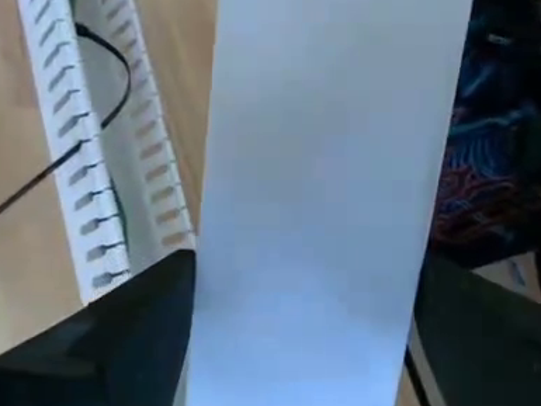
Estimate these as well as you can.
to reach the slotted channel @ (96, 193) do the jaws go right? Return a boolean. false
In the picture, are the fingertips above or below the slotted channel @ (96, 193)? In the picture, the fingertips are below the slotted channel @ (96, 193).
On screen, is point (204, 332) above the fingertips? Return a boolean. False.
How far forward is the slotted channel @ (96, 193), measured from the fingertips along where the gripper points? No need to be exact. Projected onto the approach axis, the distance from the fingertips to the slotted channel @ (96, 193) comes to 5 in.
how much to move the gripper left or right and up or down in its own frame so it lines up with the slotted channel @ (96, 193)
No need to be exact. In the gripper's own frame, pointing the fingers straight at the slotted channel @ (96, 193) calls for a shift of 4 in left and 1 in down.
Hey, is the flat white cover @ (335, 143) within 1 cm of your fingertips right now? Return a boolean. false
